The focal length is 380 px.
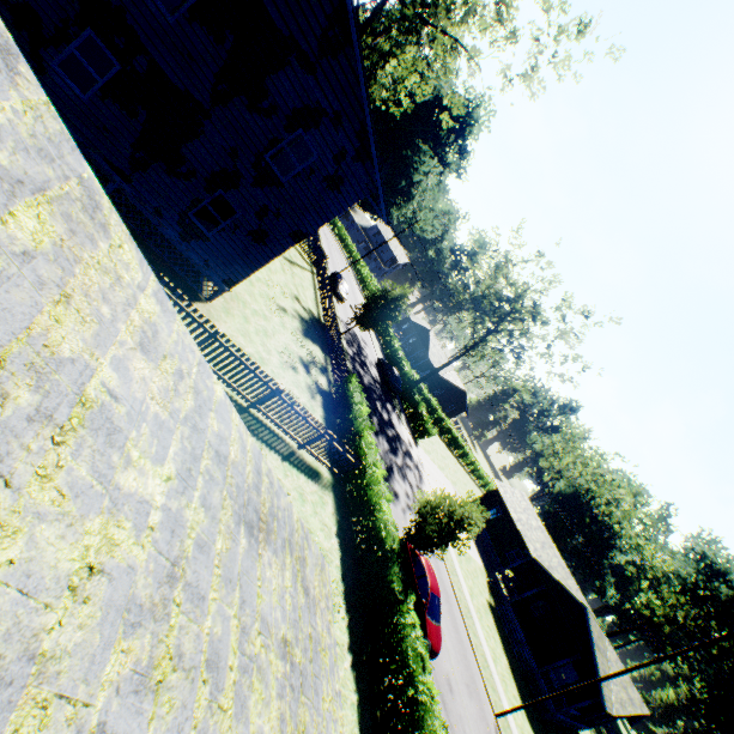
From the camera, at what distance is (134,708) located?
159cm

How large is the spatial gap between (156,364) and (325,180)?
43.8ft

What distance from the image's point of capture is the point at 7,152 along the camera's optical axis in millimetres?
1676

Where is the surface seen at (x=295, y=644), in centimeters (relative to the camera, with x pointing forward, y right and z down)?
(355, -66, 255)

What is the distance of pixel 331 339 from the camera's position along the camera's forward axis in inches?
1151

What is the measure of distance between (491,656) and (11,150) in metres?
32.0

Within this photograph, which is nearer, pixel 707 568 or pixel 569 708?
pixel 569 708

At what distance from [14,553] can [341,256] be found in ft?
222

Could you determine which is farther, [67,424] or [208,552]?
[208,552]

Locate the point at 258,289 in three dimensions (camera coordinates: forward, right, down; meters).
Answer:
(22.17, -6.33, -4.54)

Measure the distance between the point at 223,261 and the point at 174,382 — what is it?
13.9 m

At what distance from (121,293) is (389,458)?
1067 inches

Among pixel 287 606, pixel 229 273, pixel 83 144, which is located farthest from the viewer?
pixel 229 273

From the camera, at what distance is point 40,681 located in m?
1.24

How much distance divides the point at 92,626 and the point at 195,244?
15.2 m

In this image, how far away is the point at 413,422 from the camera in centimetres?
4136

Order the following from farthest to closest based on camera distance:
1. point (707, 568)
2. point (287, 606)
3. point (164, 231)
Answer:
point (707, 568)
point (164, 231)
point (287, 606)

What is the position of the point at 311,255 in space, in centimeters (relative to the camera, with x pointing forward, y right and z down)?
(3864, -558, -1131)

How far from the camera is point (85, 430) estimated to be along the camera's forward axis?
1.71 metres

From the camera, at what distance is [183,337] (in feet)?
9.62

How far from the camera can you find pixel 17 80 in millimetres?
1852

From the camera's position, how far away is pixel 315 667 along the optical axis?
13.0ft
